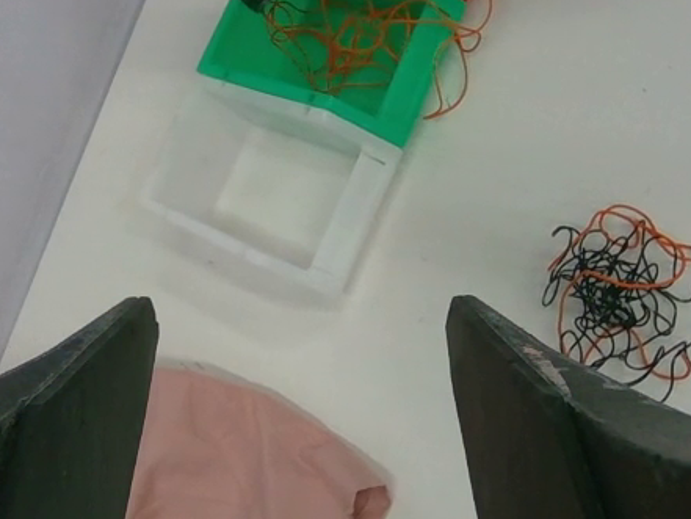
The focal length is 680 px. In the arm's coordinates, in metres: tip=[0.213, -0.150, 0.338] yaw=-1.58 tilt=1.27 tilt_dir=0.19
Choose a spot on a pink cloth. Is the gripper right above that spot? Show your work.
Pink cloth: pixel (257, 504)
Where the gripper would land: (589, 398)
Gap right in the image ≈ -0.235 m
Gap up in the image ≈ -0.065 m
Image right, in the arm's axes = (cos(yaw), sin(yaw)) = (cos(-1.58), sin(-1.58)) = (-0.009, -1.000)
Image up, in the arm's axes = (-sin(yaw), cos(yaw)) = (1.000, -0.009)
Move = gap right × image right + gap up × image up = -0.235 × (-0.009, -1.000) + (-0.065) × (1.000, -0.009) = (-0.063, 0.236) m
New position = tip + move = (0.213, -0.150) + (-0.063, 0.236) = (0.150, 0.086) m
Distance to move = √((-0.063)² + 0.236²) = 0.244 m
Lined up (within 0.02 m)? 0.244 ≥ 0.02, so no
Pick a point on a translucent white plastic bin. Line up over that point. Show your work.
Translucent white plastic bin: pixel (271, 177)
Where the gripper would land: (589, 398)
Gap right in the image ≈ -0.233 m
Gap up in the image ≈ 0.196 m
Image right, in the arm's axes = (cos(yaw), sin(yaw)) = (cos(-1.58), sin(-1.58)) = (-0.009, -1.000)
Image up, in the arm's axes = (-sin(yaw), cos(yaw)) = (1.000, -0.009)
Move = gap right × image right + gap up × image up = -0.233 × (-0.009, -1.000) + 0.196 × (1.000, -0.009) = (0.198, 0.231) m
New position = tip + move = (0.213, -0.150) + (0.198, 0.231) = (0.411, 0.081) m
Distance to move = √(0.198² + 0.231²) = 0.304 m
Lined up before moving (within 0.02 m)? 0.304 ≥ 0.02, so no
